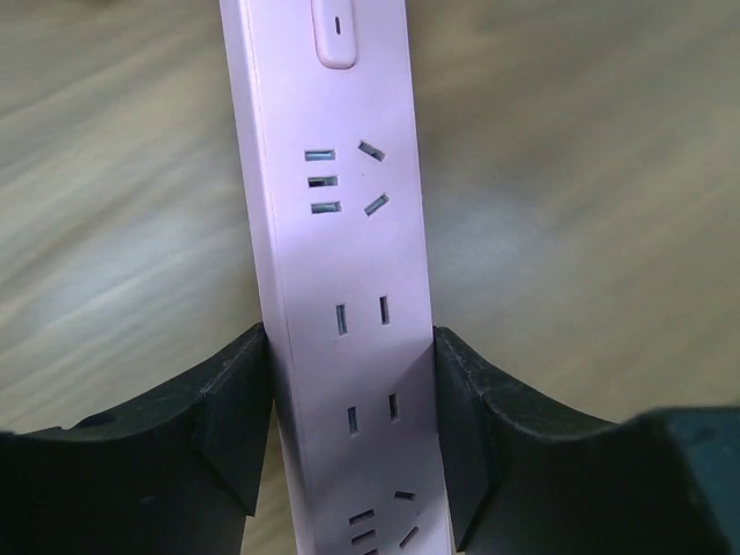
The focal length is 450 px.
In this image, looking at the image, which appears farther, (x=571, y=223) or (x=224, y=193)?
(x=571, y=223)

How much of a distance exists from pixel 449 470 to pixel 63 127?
0.490 feet

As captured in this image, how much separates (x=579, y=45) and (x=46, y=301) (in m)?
0.196

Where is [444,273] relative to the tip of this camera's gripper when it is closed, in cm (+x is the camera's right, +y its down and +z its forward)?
(3.1, -2.0, 1.1)

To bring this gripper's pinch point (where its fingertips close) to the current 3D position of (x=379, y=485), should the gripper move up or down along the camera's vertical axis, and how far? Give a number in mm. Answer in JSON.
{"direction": "down", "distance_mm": 40}

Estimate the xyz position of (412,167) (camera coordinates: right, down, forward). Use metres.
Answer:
(0.011, -0.032, 0.122)

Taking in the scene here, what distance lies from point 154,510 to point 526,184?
14.5 cm

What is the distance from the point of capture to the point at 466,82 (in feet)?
0.497

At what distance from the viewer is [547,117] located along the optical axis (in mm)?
158

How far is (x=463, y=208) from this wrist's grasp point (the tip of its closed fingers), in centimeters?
5.7

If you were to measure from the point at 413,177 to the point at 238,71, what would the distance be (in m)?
0.051

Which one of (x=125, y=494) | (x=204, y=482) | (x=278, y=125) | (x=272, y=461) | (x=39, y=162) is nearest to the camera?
(x=125, y=494)

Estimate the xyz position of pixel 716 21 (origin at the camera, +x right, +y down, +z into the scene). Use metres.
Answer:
(0.124, -0.095, 0.162)

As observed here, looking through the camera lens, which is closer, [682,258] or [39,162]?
[39,162]

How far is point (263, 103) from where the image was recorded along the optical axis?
0.345 feet

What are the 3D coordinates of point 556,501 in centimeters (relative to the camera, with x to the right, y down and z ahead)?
(2.2, 2.6, 5.3)

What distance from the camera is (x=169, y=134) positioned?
14.0cm

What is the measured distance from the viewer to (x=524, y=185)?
16.0cm

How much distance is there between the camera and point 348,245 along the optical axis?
11.6 cm

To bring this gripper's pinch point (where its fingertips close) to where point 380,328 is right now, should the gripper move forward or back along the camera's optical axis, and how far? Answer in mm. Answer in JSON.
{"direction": "back", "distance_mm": 28}

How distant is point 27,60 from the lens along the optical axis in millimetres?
131

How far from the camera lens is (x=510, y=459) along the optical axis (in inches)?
2.47

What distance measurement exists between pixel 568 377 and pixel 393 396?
0.085 m

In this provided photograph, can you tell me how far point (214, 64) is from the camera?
0.139 m

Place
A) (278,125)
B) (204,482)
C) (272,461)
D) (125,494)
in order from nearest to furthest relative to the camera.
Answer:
1. (125,494)
2. (204,482)
3. (278,125)
4. (272,461)

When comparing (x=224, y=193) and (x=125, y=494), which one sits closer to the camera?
(x=125, y=494)

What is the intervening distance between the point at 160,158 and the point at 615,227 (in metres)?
0.161
